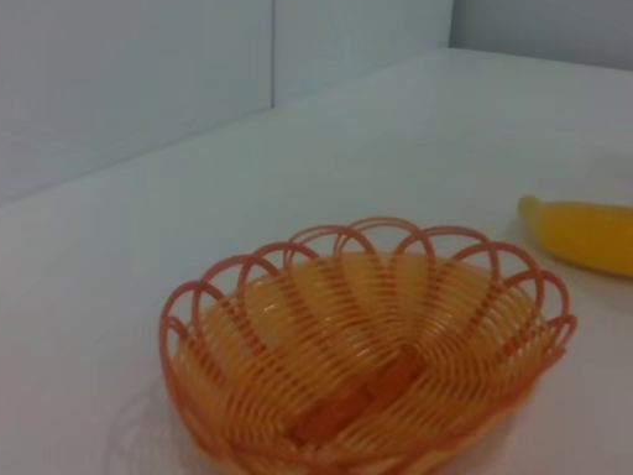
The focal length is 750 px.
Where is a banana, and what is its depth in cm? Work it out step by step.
Position in the image: (581, 235)
Opposite edges: (573, 263), (580, 202)
Span in the image = sqrt((580 - 573)**2 + (263 - 202)**2) = 61 px
Actual span ~ 3.4 cm
Distance from the camera = focal length * actual span / span in the image = 750 * 3.4 / 61 = 41.8 cm
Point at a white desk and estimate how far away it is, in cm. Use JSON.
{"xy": [27, 351], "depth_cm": 35.2}
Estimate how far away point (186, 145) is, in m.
0.616
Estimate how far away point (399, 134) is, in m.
0.632
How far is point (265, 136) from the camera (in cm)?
63.3
